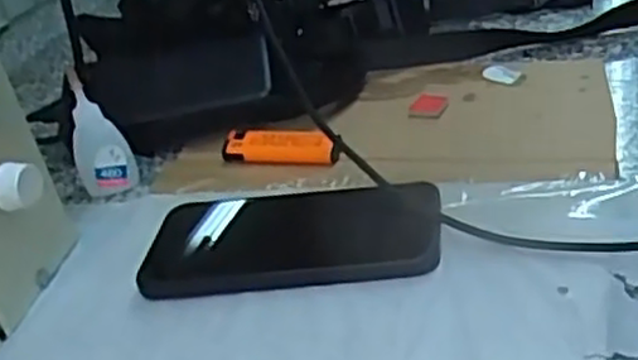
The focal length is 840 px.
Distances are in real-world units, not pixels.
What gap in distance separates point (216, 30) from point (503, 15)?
9.80 inches

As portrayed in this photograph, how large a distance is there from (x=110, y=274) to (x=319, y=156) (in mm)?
150

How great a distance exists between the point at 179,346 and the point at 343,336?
86 mm

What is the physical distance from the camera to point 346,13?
0.688 m

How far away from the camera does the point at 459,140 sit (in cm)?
55.8

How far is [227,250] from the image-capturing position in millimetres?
482

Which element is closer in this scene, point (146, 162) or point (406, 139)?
point (406, 139)

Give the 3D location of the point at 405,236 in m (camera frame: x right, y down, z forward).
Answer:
(0.048, 0.031, 0.459)

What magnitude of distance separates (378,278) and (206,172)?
0.192 meters

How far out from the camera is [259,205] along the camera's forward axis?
517 mm

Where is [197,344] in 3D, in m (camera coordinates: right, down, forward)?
(-0.059, 0.083, 0.447)

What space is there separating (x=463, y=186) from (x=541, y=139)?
2.89 inches

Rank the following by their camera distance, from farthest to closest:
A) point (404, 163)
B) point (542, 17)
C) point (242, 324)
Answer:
point (542, 17)
point (404, 163)
point (242, 324)

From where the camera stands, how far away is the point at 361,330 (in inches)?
16.78

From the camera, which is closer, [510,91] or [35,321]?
[35,321]

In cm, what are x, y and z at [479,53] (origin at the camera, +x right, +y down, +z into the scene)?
(13.1, -10.3, 67.2)

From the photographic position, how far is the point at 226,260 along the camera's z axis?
475mm

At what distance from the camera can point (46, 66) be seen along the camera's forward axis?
32.45 inches

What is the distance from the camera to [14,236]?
0.497m

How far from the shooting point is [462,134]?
1.849 ft

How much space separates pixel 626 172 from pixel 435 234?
135 mm

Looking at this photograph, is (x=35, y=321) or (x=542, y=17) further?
(x=542, y=17)

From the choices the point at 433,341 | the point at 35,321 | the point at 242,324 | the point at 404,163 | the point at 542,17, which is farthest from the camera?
the point at 542,17
